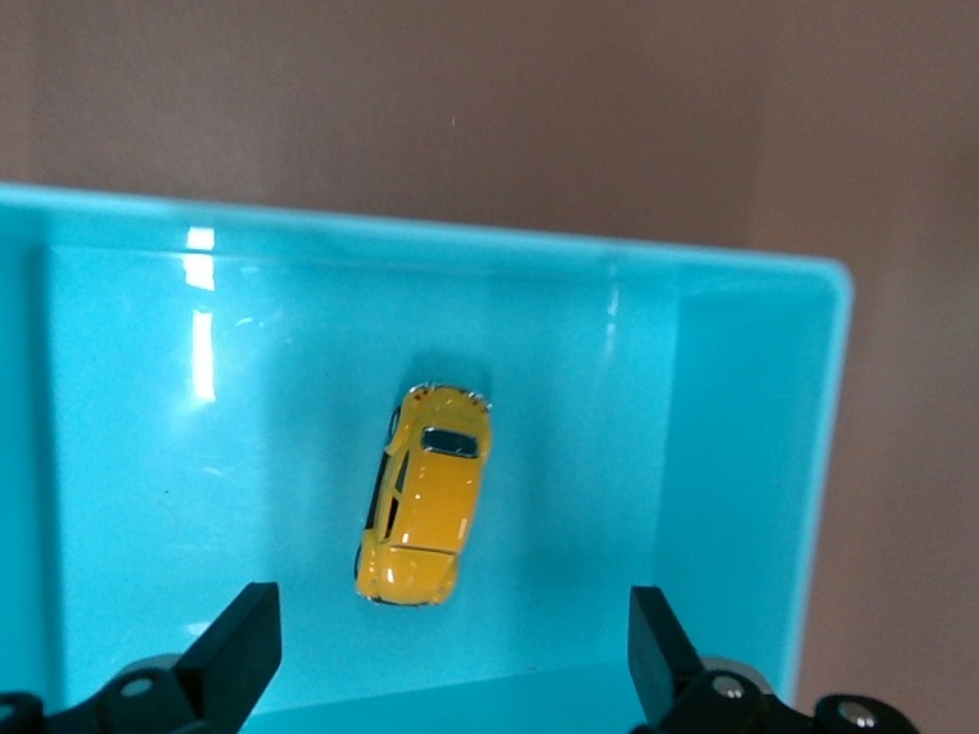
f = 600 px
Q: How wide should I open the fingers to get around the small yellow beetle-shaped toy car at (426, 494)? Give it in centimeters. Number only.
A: 4.3
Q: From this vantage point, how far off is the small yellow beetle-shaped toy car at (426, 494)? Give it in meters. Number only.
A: 0.244
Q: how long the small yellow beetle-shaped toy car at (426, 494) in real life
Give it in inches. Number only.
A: 3.7
